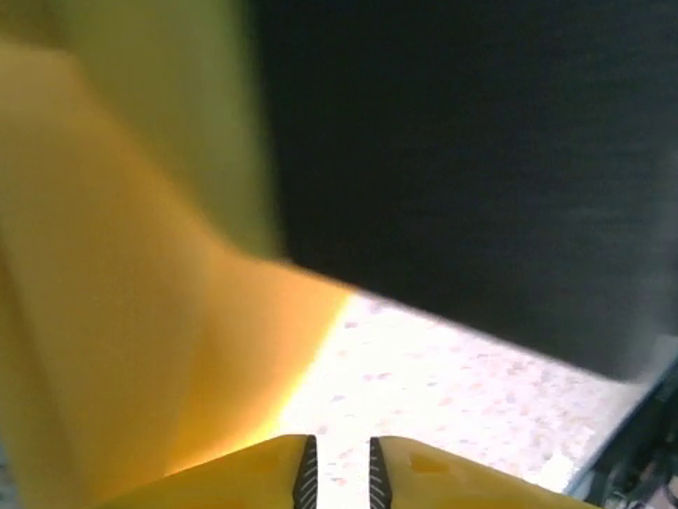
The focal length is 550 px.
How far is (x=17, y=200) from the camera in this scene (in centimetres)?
7.0

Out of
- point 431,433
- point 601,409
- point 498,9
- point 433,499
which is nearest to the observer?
point 498,9

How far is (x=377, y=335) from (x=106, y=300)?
0.068 meters

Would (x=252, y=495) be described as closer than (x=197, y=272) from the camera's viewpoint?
Yes

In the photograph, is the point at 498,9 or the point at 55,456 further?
the point at 55,456

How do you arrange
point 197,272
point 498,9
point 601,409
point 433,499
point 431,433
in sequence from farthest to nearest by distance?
point 601,409 > point 431,433 > point 197,272 > point 433,499 > point 498,9

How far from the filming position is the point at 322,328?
118 millimetres

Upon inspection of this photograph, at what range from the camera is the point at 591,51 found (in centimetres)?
3.3

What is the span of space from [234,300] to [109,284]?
0.024 meters

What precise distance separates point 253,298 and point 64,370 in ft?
0.112

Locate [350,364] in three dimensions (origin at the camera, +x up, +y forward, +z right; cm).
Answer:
(-2.6, 12.9, 0.3)

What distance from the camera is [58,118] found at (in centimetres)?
7.0

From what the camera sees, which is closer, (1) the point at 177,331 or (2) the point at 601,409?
(1) the point at 177,331

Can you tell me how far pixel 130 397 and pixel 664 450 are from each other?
379 millimetres

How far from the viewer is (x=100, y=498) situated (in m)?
0.093

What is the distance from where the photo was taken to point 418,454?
0.261 ft

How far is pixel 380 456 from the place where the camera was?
0.262 ft

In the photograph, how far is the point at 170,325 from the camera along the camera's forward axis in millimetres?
92

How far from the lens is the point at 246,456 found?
0.078 m

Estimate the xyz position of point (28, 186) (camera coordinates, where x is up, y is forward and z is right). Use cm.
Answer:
(0.9, 7.0, -4.0)

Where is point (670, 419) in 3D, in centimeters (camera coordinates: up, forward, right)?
(-10.9, 35.9, 21.9)

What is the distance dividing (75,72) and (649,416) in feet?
1.251

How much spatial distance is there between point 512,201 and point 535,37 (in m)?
0.011
